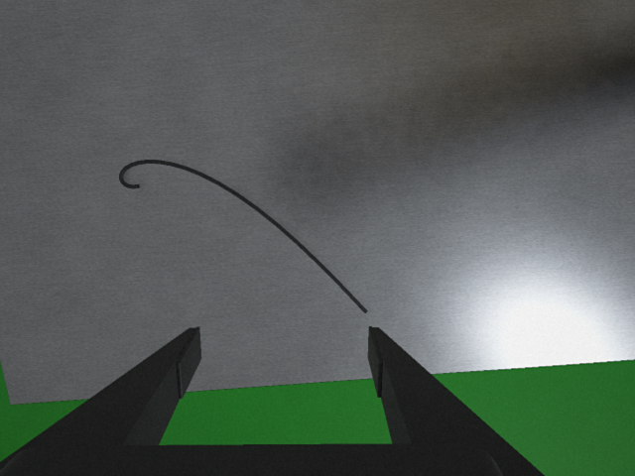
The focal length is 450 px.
Tell me the distance from the viewpoint to the spot at pixel <403, 319>. Report lengths in cm. Roughly is fine. Return JSON. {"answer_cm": 47}
Can you tell how far the spot at pixel <388, 48> is from the camera? Report lengths in cm. Roughly is fine. Return JSON. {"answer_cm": 42}
Quick one: depth of the spot at pixel <341, 59>? Report lengths in cm. Roughly is fine. Return JSON. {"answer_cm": 42}
How far back from the lens is the spot at pixel <400, 197>? Report lengths in cm. Roughly is fine. Return JSON. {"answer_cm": 45}
